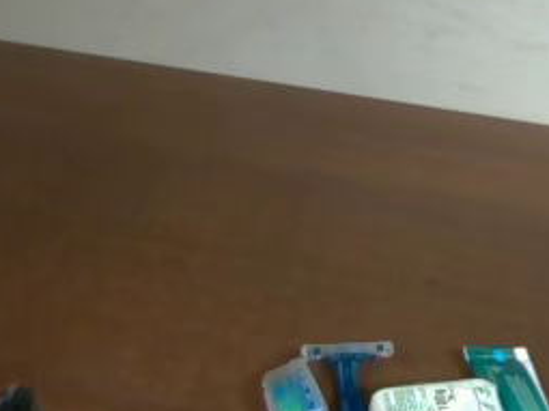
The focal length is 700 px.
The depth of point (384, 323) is 380 millimeters.
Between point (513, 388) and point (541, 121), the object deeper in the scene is point (541, 121).
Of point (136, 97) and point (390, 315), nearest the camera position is point (390, 315).
